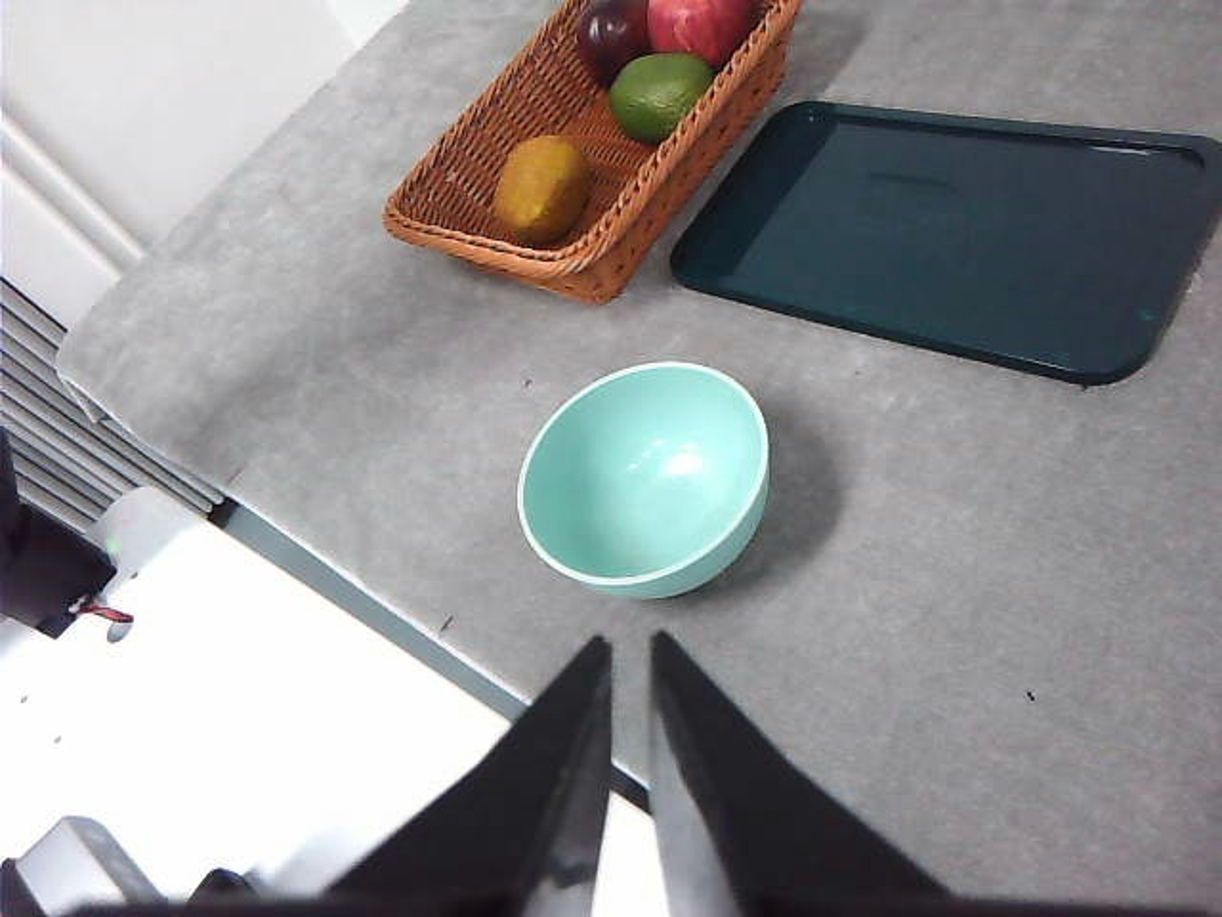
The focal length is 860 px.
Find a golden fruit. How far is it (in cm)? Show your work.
Location: (541, 186)
Opposite edges: (498, 182), (586, 199)
Span in the image = √((586 − 498)² + (199 − 182)²) = 90 px
Actual span ≈ 5.9 cm
Distance = focal length × actual span / span in the image = 860 × 5.9 / 90 = 56.4 cm
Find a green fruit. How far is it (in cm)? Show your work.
Location: (661, 94)
Opposite edges: (621, 129), (688, 54)
Span in the image = √((688 − 621)² + (129 − 54)²) = 101 px
Actual span ≈ 6.3 cm
Distance = focal length × actual span / span in the image = 860 × 6.3 / 101 = 53.6 cm
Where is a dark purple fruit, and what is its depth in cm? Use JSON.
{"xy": [615, 33], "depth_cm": 59.5}
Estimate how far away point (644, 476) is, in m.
0.444
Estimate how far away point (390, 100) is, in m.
0.796
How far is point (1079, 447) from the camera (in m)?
0.380
